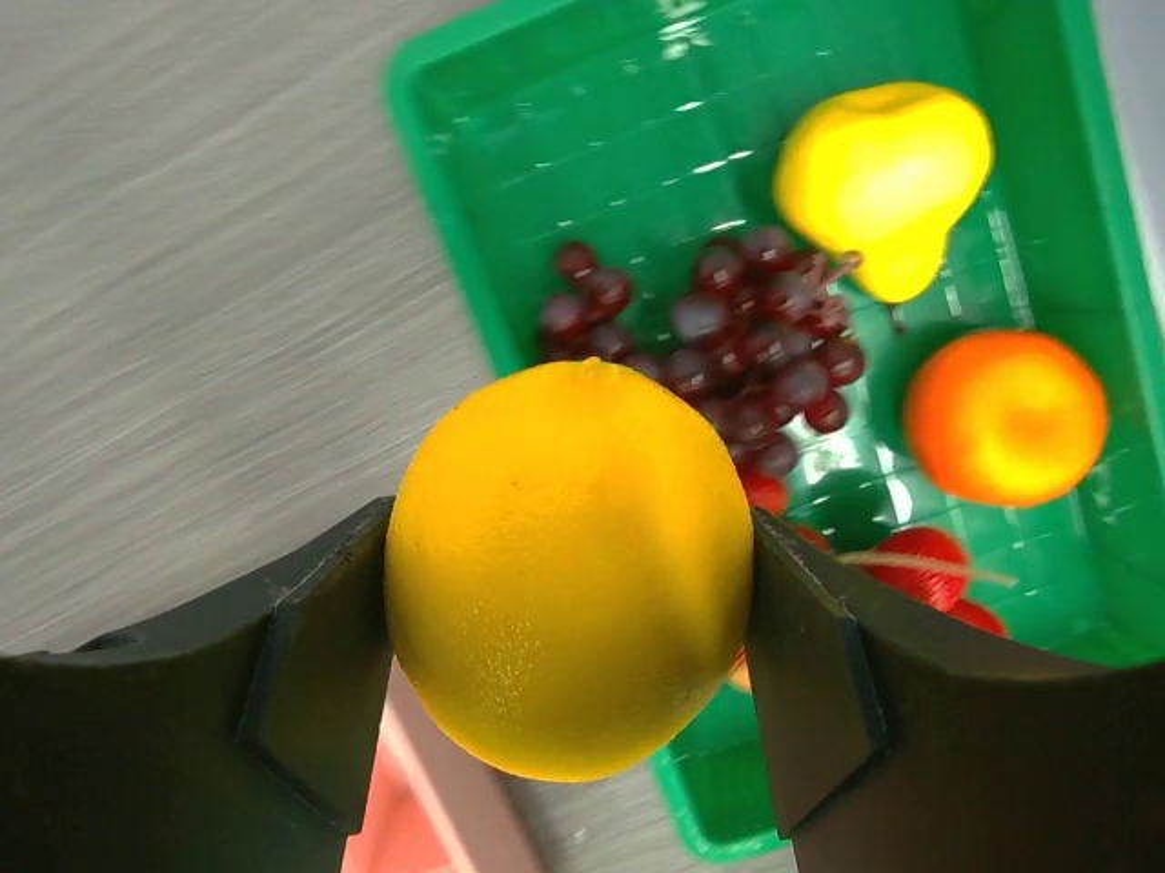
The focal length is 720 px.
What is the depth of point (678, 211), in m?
0.324
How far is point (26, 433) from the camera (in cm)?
36.0
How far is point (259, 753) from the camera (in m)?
0.083
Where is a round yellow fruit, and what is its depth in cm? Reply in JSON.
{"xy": [568, 573], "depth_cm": 10.2}
